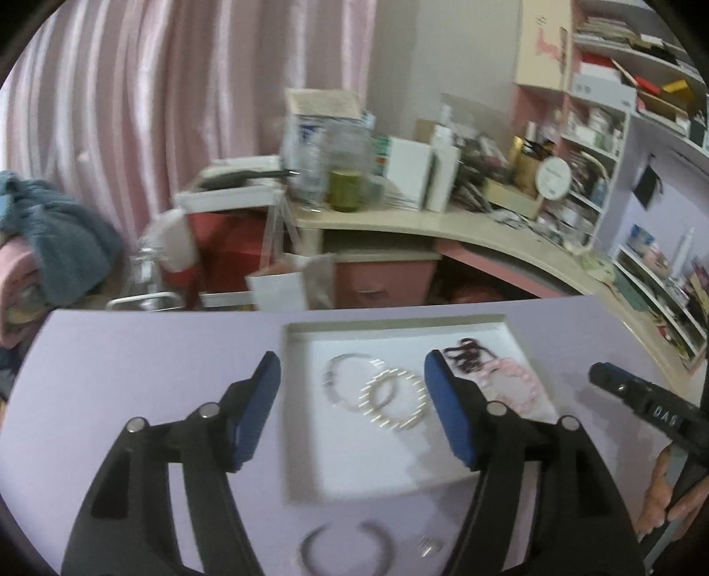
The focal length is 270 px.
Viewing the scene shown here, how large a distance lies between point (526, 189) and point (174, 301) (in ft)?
4.159

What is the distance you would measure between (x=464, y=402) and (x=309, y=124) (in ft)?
2.297

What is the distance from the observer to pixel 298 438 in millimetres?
211

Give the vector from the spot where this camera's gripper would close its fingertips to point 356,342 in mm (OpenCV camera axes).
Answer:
(3, 26, 180)

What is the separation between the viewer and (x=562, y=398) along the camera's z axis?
0.259 m

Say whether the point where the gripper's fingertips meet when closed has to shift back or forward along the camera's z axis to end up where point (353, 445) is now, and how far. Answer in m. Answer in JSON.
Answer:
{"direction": "forward", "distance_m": 0.084}

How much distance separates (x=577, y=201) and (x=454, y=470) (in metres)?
1.055

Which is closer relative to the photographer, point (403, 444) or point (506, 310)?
point (403, 444)

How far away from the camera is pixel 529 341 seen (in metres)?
0.339

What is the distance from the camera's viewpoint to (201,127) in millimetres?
662

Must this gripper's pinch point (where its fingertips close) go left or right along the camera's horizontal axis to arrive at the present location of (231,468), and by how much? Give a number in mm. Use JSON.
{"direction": "left", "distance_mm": 33}

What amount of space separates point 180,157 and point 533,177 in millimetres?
1270

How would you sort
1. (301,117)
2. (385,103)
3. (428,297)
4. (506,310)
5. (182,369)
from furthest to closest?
(428,297)
(385,103)
(301,117)
(506,310)
(182,369)

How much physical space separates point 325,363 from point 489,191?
833mm

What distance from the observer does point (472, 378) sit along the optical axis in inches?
11.00

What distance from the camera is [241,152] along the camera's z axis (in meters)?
0.726

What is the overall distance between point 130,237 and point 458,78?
1.379m

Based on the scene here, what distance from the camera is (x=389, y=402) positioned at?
253 mm

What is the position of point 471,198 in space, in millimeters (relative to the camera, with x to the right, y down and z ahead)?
(387, -302, 803)

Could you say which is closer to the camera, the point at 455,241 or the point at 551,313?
the point at 551,313

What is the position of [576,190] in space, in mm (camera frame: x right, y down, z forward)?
(796, -357, 680)

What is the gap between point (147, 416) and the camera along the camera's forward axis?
0.193 meters

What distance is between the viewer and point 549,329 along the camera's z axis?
0.364 metres

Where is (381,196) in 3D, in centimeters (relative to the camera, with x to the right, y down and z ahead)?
(7.3, -24.7, 68.8)

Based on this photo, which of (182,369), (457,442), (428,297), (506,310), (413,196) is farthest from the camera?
(428,297)

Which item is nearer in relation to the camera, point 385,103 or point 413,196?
point 413,196

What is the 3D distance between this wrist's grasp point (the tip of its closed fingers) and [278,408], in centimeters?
14.8
